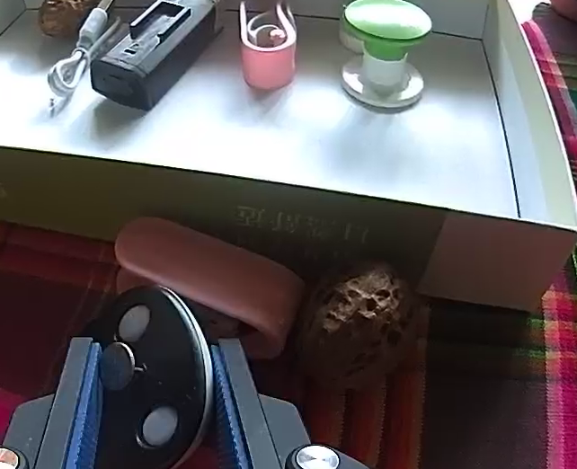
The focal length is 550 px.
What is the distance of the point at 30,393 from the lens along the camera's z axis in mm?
130

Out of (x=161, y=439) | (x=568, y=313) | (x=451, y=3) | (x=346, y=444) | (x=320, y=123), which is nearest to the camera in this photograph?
(x=161, y=439)

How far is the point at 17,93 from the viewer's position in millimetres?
208

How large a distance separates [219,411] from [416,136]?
0.428 feet

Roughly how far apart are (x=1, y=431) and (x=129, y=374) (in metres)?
0.044

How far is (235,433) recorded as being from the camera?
0.088 metres

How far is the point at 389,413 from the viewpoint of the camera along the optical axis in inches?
5.25

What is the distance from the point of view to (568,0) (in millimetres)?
251

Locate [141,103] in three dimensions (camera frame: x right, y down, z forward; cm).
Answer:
(-5.4, -5.0, 19.9)

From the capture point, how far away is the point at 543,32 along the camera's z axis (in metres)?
0.255

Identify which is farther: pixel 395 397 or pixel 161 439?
pixel 395 397

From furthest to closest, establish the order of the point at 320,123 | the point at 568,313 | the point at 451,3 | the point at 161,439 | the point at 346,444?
1. the point at 451,3
2. the point at 320,123
3. the point at 568,313
4. the point at 346,444
5. the point at 161,439

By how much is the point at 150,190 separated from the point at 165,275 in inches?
0.92

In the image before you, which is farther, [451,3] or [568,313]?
[451,3]

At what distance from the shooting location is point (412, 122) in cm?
20.1

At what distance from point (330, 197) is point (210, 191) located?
2.9cm

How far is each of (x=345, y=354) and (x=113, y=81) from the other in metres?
0.136

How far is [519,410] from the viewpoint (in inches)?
5.29

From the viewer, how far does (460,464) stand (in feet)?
0.411

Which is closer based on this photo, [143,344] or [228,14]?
[143,344]

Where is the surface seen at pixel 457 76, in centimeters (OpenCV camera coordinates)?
(7.4, -6.4, 22.0)

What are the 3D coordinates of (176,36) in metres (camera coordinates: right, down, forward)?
(-0.042, -0.078, 0.205)

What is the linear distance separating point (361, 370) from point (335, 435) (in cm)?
1.9
